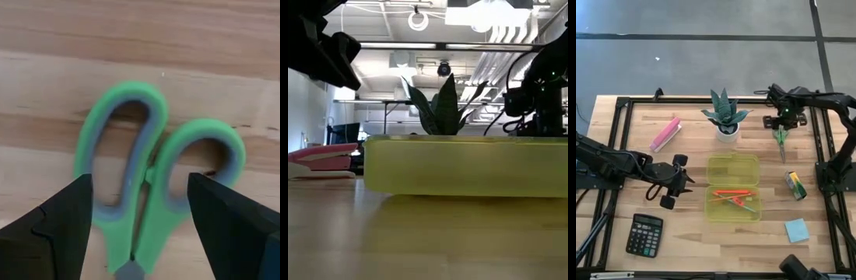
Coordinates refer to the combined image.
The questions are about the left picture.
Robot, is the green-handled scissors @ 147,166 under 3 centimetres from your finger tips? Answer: Yes.
